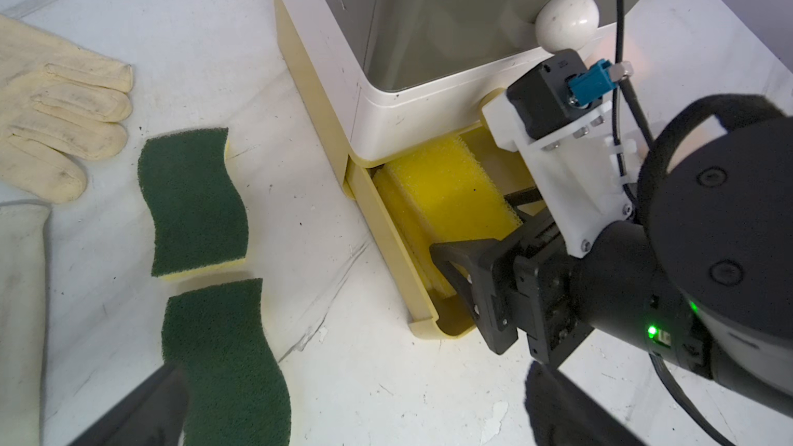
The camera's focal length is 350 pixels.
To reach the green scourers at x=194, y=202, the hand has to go left.
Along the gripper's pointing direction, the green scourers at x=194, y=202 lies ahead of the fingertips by 180 mm.
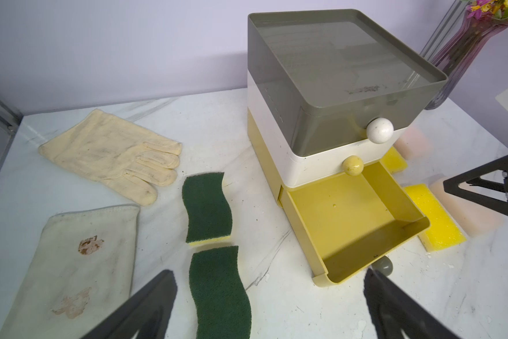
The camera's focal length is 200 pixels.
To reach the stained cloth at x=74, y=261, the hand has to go left.
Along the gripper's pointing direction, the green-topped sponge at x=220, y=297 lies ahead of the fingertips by 98 mm.
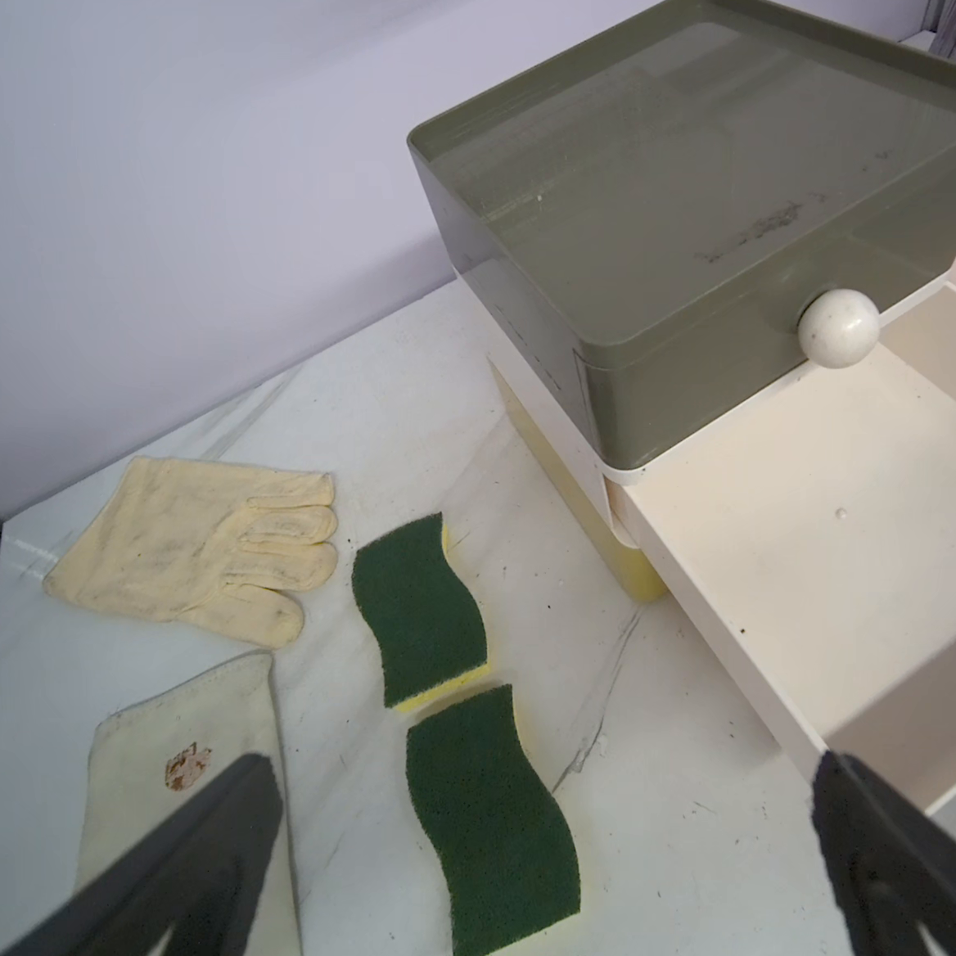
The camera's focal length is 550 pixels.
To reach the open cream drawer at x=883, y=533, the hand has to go right.
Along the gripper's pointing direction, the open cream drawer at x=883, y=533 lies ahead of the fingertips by 170 mm.
